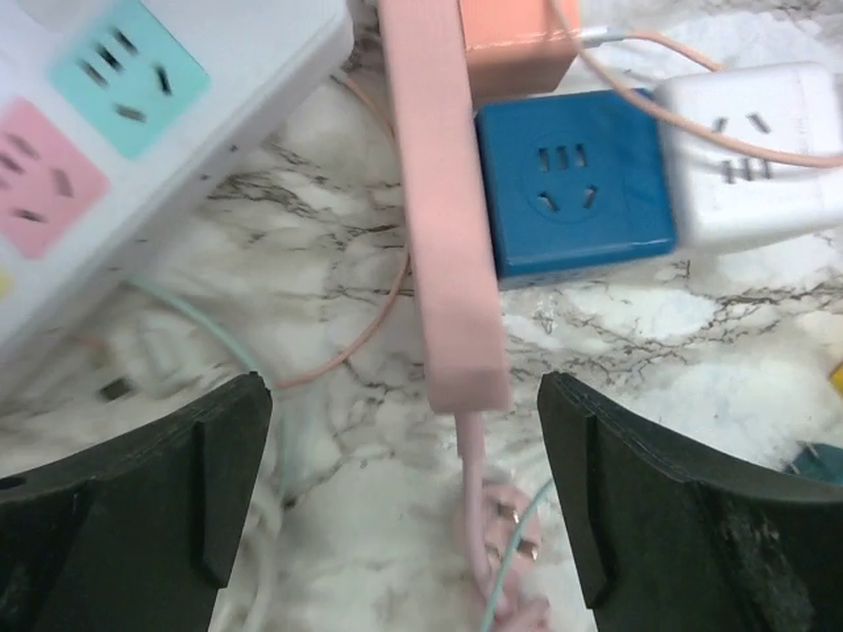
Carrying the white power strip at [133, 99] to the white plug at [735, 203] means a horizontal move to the right in the frame.
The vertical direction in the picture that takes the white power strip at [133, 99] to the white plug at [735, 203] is down.
